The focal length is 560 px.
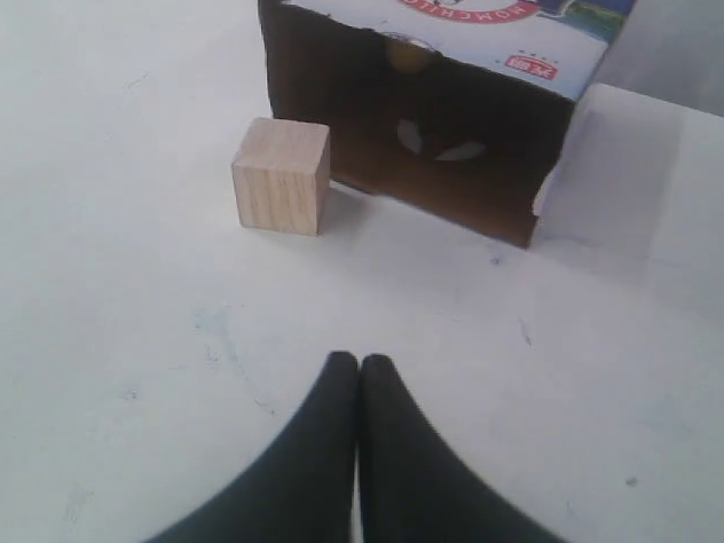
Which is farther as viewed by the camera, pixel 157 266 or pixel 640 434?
pixel 157 266

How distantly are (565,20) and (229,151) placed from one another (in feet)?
0.936

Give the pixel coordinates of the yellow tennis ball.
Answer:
(406, 54)

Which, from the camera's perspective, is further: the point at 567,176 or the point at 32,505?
the point at 567,176

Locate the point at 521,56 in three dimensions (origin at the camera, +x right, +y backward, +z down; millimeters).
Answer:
(100, -351, -135)

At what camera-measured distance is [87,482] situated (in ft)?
1.003

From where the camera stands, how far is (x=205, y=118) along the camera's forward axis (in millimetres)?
521

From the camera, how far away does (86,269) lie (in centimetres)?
39.9

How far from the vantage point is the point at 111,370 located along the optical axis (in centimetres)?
34.9

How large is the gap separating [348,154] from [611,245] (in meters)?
0.224

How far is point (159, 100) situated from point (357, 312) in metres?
0.312

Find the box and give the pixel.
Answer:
(475, 144)

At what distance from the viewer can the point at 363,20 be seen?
374 mm

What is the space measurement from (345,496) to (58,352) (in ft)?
1.108

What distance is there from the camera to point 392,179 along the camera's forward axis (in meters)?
0.468

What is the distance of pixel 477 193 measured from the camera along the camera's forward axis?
45.9 cm

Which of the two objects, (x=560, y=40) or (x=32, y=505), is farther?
(x=560, y=40)

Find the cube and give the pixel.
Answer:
(282, 175)

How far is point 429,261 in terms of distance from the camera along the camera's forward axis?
16.37 inches

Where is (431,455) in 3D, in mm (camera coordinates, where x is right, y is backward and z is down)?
(10, -81, 26)
